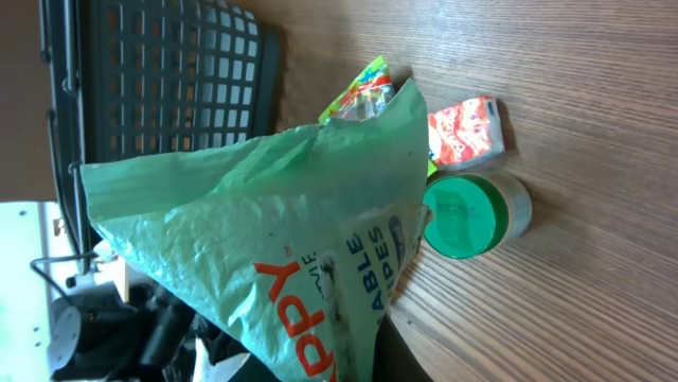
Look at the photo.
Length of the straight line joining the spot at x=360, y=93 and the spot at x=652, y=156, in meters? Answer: My estimate is 0.261 meters.
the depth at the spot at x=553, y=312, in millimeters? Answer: 295 millimeters from the camera.
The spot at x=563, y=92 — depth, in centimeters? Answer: Its depth is about 27.8 centimeters.
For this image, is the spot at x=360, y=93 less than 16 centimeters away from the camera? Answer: no
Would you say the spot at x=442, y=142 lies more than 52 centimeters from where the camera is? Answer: no
